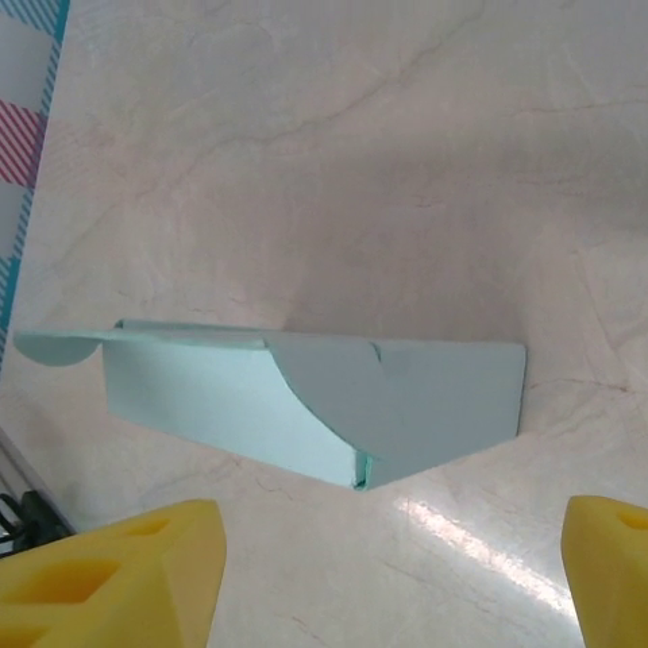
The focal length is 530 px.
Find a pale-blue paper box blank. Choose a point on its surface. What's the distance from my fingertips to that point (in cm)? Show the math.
Where the fingertips would meet: at (391, 525), depth ≈ 9.3 cm
Pale-blue paper box blank: at (357, 412), depth ≈ 13.9 cm
Ahead = object depth − fingertip depth = 13.9 − 9.3 = 4.6 cm
Right of the fingertips ≈ -0.8 cm
Down from the fingertips ≈ -1.2 cm
Total distance = √(ahead² + right² + down²) = √(4.6² + (-0.8)² + (-1.2)²) = 4.8 cm
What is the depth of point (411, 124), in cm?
27.1
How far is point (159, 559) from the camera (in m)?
0.070
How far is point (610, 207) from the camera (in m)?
0.209
